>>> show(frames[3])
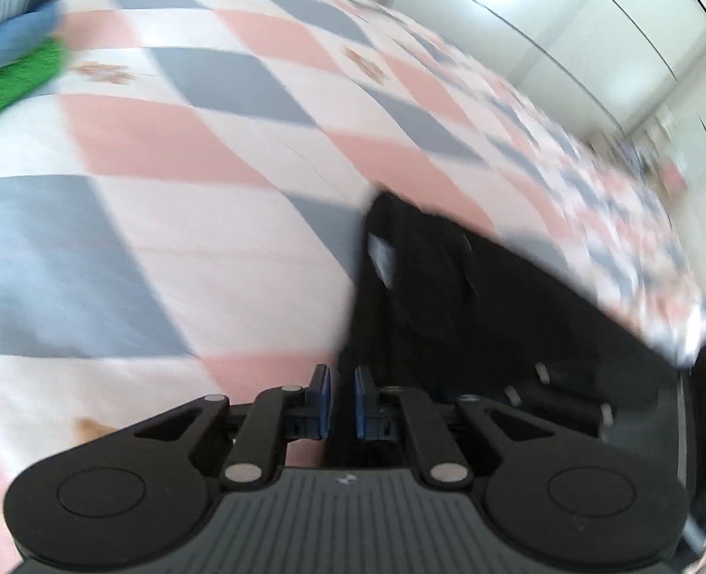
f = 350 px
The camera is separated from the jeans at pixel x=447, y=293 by 10.0 in.
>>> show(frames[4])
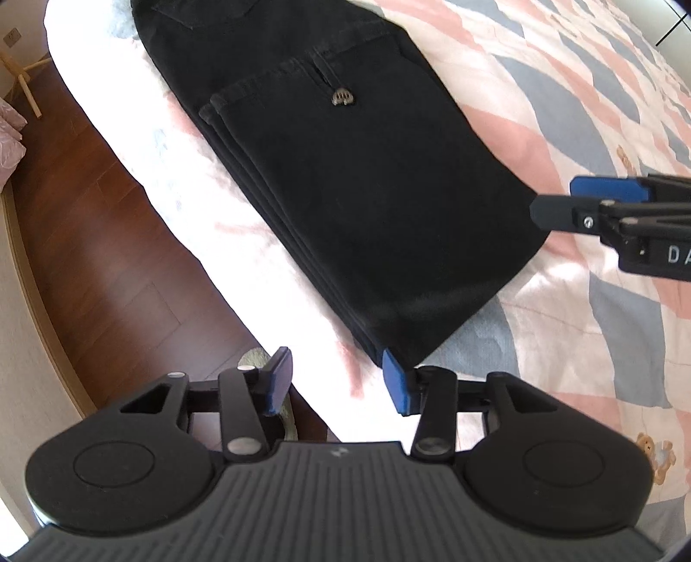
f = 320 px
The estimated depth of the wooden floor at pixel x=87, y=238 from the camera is 28.7 in.
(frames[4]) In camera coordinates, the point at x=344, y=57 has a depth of 8.7 in.
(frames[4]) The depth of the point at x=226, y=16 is 8.8 in.
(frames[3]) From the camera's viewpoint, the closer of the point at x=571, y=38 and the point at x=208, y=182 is the point at x=208, y=182.
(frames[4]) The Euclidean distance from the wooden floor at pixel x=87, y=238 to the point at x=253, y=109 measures 33.4 in.
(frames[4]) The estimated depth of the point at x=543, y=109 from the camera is 10.1 in.
